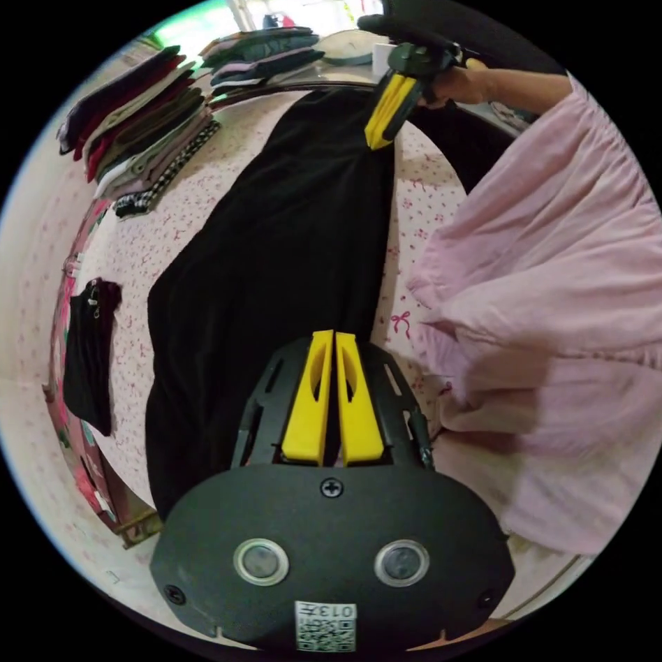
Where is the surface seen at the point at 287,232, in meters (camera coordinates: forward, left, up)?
(0.224, 0.054, 0.122)

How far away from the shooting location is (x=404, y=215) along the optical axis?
255mm

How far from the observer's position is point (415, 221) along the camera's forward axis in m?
0.25

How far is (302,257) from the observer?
0.22m

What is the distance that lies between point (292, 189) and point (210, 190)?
0.24 metres

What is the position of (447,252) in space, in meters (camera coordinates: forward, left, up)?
(0.228, -0.157, 0.108)

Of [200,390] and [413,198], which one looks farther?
[413,198]

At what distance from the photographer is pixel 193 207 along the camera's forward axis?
1.022 feet

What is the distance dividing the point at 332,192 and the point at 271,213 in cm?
8.6

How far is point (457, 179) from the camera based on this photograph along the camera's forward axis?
0.25 meters

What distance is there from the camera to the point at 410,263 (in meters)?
0.25

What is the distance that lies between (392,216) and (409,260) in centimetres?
7.6

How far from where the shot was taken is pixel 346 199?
0.22m

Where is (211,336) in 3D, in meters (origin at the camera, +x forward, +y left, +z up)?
(0.216, 0.146, -0.006)

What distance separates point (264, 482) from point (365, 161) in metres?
0.37

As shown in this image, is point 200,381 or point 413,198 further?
point 413,198

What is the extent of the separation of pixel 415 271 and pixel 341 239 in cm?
10.7

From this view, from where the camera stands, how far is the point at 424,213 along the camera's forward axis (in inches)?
9.92

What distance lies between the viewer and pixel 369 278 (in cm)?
21.2

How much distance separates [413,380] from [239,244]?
0.28m
